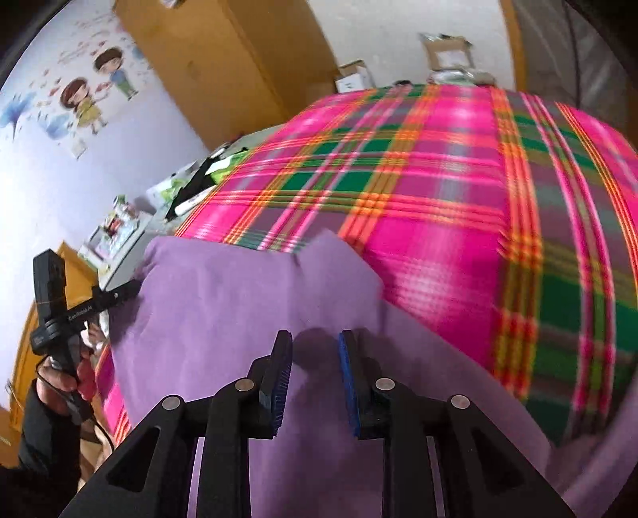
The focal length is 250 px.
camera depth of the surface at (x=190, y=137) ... 49.6 in
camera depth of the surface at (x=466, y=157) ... 7.8 in
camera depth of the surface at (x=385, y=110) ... 13.0 in
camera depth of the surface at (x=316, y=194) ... 9.8 in
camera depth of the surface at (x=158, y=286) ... 9.5 in
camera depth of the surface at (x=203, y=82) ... 33.4 in
